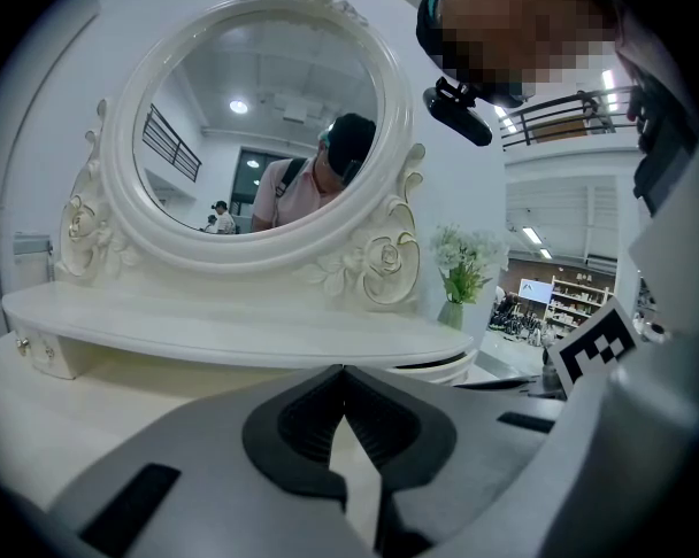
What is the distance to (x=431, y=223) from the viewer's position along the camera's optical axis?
1.128 ft

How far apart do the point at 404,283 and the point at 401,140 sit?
0.848ft

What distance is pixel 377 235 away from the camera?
0.874ft

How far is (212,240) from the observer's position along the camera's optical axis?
176 mm

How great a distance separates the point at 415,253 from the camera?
303 millimetres

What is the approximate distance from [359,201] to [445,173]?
0.903 ft

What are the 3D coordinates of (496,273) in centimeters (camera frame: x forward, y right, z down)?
(57.9, 58.5, -2.2)

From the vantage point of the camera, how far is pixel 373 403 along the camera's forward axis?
0.072 metres

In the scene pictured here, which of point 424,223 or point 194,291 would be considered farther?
point 424,223

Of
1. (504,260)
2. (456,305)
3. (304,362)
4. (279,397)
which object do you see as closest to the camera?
(279,397)

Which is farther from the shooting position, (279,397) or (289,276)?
(289,276)

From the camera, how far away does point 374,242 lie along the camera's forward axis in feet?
0.865

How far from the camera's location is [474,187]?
0.417m

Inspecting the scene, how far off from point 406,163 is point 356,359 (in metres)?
0.316

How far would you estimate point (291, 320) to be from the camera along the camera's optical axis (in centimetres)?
21.1

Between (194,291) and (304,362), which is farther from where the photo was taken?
(194,291)

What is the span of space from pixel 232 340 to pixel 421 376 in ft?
0.627

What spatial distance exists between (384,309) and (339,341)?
147mm

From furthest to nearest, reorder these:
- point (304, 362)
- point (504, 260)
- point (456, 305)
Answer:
point (456, 305) → point (504, 260) → point (304, 362)

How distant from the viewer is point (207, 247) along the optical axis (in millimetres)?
174

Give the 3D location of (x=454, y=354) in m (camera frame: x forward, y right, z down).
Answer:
(0.191, 0.133, 0.095)

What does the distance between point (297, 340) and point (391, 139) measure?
1.111 ft

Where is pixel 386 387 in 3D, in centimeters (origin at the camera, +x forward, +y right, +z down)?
(7.4, 1.8, 5.2)
